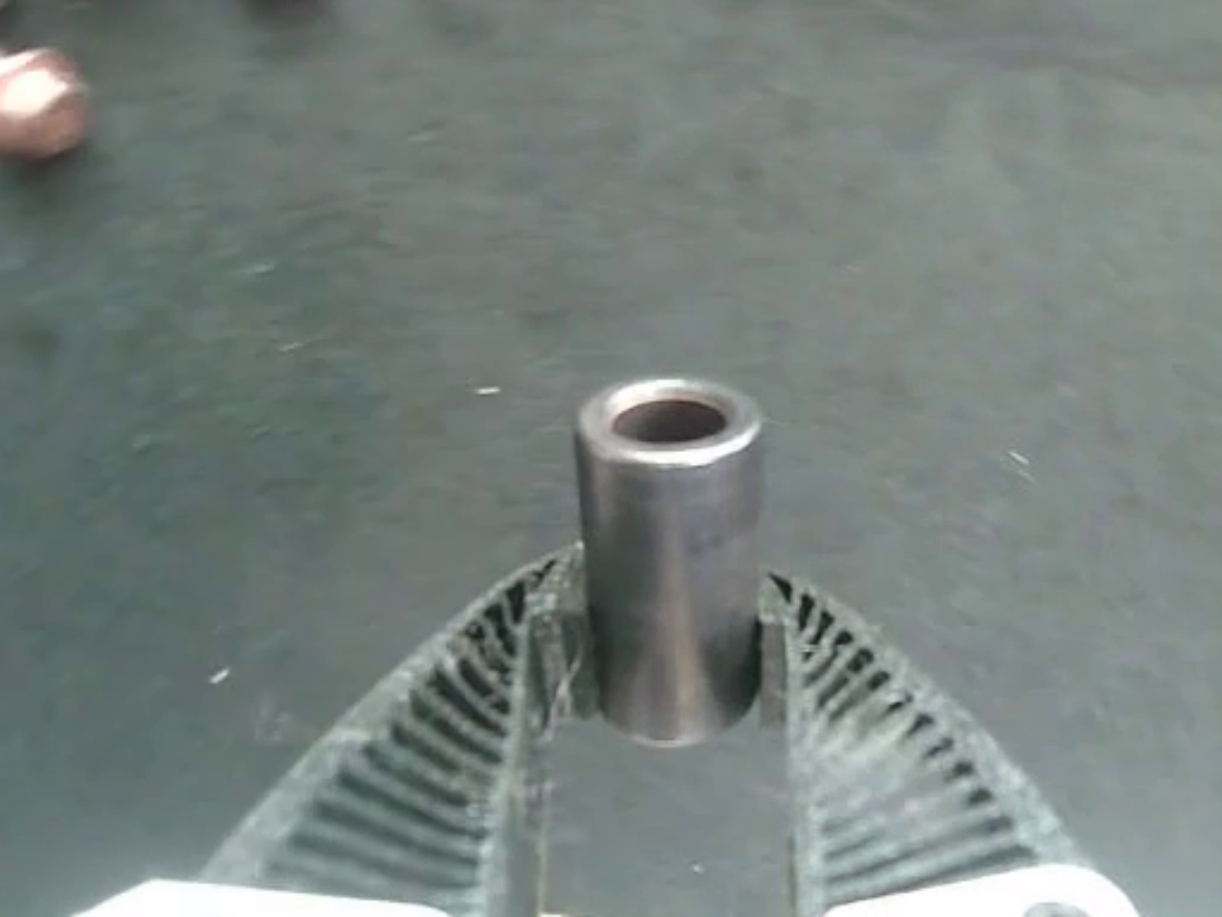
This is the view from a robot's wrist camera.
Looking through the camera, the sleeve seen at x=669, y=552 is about 11 centimetres away.
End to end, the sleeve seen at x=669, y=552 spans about 4 centimetres.
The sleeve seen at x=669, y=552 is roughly 2 centimetres across.
